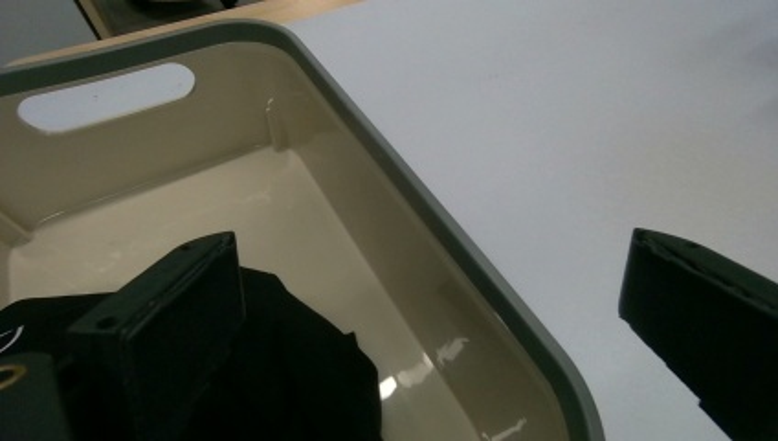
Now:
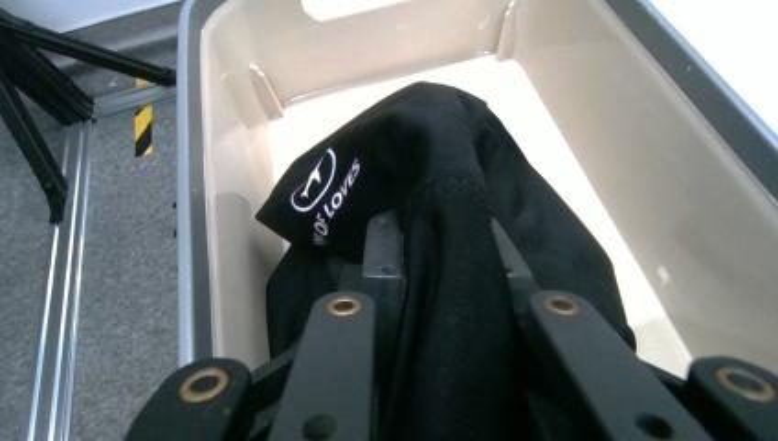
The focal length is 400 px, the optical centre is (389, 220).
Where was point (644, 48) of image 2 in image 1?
[355, 138]
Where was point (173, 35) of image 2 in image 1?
out of view
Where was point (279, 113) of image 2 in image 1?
[24, 237]
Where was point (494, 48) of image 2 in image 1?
[268, 141]
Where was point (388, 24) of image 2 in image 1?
[142, 132]
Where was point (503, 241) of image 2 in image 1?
hidden
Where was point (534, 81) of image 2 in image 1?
[310, 168]
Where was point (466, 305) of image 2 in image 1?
out of view
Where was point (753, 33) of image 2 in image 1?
[490, 107]
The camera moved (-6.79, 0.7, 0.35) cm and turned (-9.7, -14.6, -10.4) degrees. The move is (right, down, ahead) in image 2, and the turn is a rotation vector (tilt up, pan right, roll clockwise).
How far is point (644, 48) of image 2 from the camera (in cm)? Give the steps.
In image 1: (355, 138)
Lens distortion: small
Corrected for the turn = (355, 138) rotated by (9.7, 14.6, 10.4) degrees = (481, 67)
Shift in x = 481 - 644 = -163 px
Pixels from centre = 481 - 389 = 92 px
Depth = (focal length * move right - pixels from centre * move ahead) / shift = (400 * (-6.79) - 92 * 0.35) / (-163) = (-2716 - 32.2) / (-163) = -2748.2 / (-163) = 16.9 cm
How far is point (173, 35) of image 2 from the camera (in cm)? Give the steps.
In image 1: out of view, so can't triangulate
Estimated depth ~ 132.3 cm
